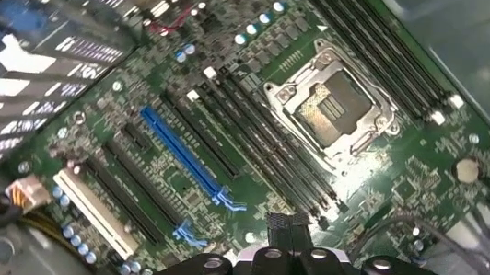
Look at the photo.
the motherboard camera range - 12 inches
the CPU socket width (real) - 3 inches
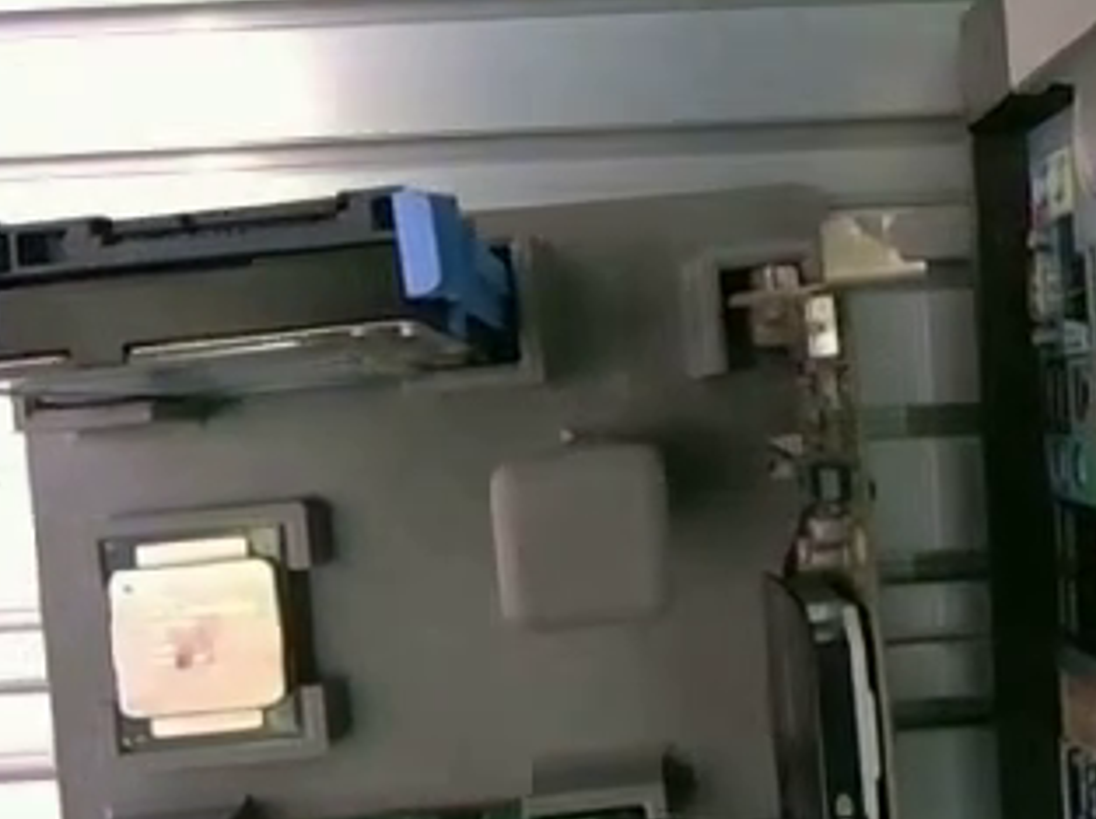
the silver CPU chip at pixel x=201, y=652 camera range - 14 inches
